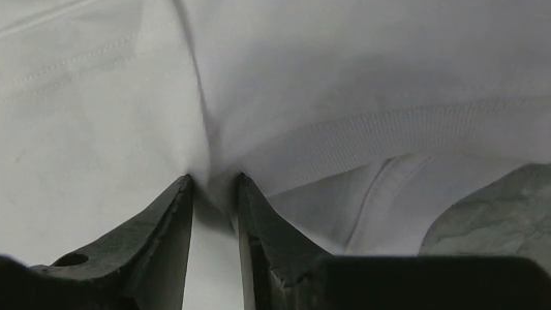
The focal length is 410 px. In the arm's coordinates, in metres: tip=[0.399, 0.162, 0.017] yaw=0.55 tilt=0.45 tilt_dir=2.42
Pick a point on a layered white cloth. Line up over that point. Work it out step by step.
Layered white cloth: pixel (340, 45)
Going straight down, the gripper lands at: (214, 186)
Gap right in the picture ≈ 0.040 m
Gap up in the picture ≈ 0.053 m
Picture right, in the arm's axes = (cos(yaw), sin(yaw)) = (cos(0.55), sin(0.55)) = (0.853, 0.523)
Picture up, in the arm's axes = (-sin(yaw), cos(yaw)) = (-0.523, 0.853)
Move = gap right × picture right + gap up × picture up = 0.040 × (0.853, 0.523) + 0.053 × (-0.523, 0.853) = (0.006, 0.066) m
New position = tip + move = (0.399, 0.162) + (0.006, 0.066) = (0.405, 0.228) m
Length of the move = √(0.006² + 0.066²) = 0.066 m
Lined up to begin with (within 0.02 m)? 0.066 ≥ 0.02, so no
